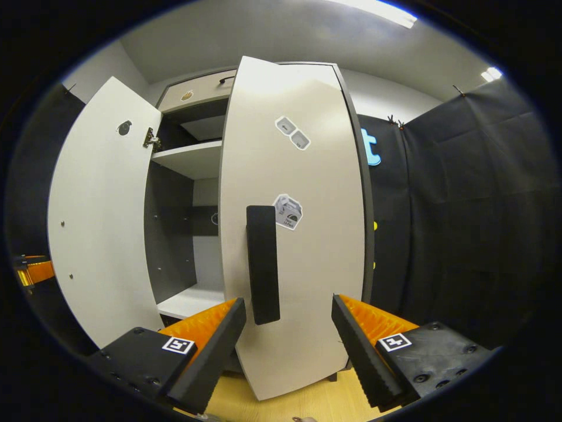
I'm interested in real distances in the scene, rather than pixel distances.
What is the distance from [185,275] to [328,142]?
1.958ft

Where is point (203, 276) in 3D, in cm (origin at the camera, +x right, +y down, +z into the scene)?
(-28.0, 26.4, 59.5)

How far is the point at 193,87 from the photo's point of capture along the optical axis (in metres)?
0.390

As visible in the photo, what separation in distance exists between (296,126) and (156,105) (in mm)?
460

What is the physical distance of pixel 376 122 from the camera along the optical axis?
101.3cm

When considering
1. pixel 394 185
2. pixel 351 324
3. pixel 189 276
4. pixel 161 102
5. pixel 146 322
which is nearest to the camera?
pixel 351 324

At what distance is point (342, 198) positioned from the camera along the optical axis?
1.044ft

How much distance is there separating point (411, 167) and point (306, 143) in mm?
1027

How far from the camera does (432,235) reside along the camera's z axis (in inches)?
30.78

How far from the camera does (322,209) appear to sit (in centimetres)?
30.2

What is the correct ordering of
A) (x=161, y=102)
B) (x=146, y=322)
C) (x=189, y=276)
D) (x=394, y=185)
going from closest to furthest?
(x=146, y=322) → (x=161, y=102) → (x=189, y=276) → (x=394, y=185)

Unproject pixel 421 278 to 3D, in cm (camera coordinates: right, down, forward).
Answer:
(83.4, 44.7, 81.5)

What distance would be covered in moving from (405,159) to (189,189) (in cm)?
122.7

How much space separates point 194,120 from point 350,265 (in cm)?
61.0

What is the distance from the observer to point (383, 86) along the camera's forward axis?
115.5 cm

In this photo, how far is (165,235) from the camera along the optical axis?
1.505 ft

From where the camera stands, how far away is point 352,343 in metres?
0.079

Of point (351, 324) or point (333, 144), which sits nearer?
point (351, 324)

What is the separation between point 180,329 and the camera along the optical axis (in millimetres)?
80

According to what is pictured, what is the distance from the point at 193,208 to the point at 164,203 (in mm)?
162

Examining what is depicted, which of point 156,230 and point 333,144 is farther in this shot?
point 156,230

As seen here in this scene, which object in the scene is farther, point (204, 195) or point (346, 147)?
point (204, 195)

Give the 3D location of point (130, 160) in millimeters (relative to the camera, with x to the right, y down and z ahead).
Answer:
(-335, -129, 301)
